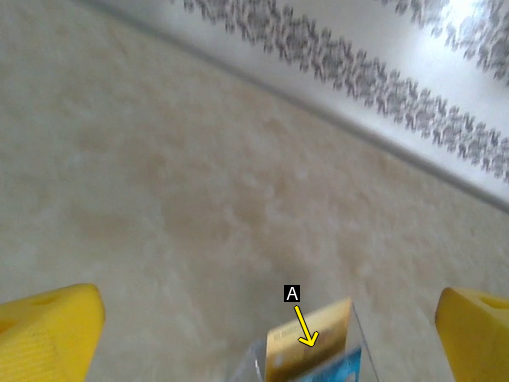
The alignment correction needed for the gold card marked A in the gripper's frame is 3 cm to the right and 16 cm down.
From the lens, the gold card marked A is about 26 cm away.
